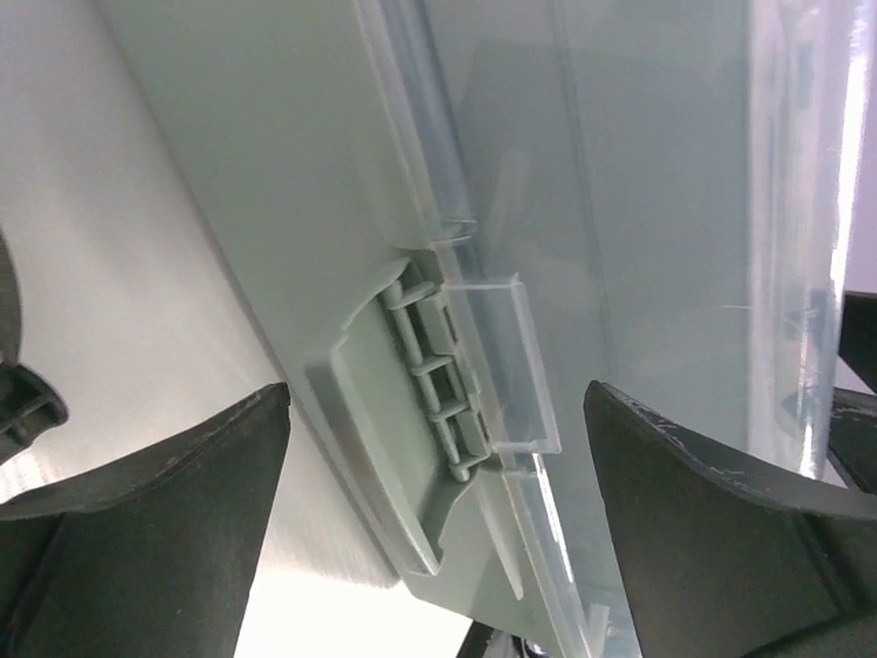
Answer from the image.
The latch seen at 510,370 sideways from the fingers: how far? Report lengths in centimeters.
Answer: right 2.2
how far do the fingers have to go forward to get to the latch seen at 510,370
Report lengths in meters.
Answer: 0.017
